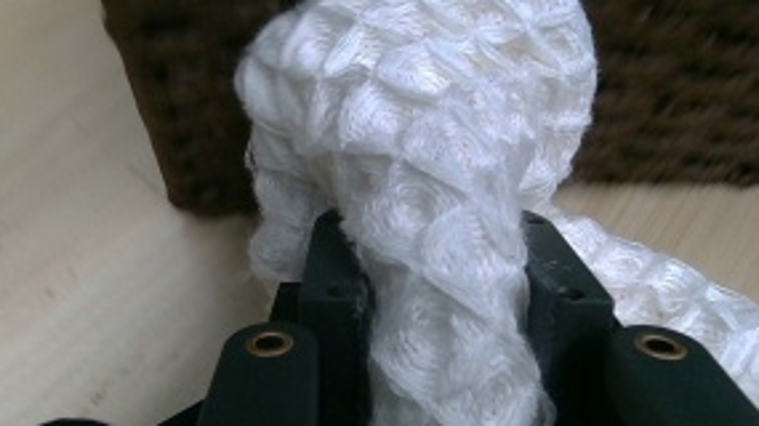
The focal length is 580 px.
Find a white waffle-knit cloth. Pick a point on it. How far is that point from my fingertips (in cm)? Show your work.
Where the fingertips would meet: pixel (427, 251), depth ~ 11.4 cm
White waffle-knit cloth: pixel (414, 83), depth ~ 7.9 cm
Forward = object depth - fingertip depth = 7.9 - 11.4 = -3.5 cm
Right of the fingertips ~ -0.5 cm
Down from the fingertips ~ -2.5 cm
Straight-line distance = sqrt(forward**2 + right**2 + down**2) = sqrt((-3.5)**2 + (-0.5)**2 + (-2.5)**2) = 4.3 cm
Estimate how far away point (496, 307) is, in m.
0.073
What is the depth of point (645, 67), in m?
0.142
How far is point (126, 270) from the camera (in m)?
0.167
